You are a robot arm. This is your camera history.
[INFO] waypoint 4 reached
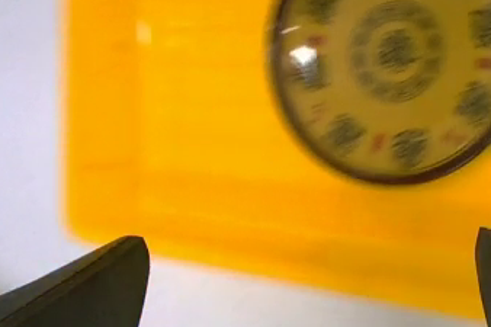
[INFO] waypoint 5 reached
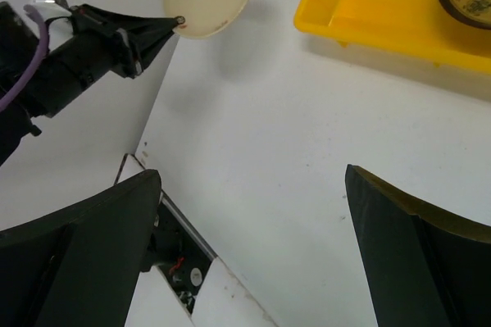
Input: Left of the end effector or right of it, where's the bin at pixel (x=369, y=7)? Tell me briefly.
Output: Right!
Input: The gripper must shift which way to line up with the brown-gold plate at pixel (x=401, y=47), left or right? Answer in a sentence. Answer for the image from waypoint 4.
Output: That's right.
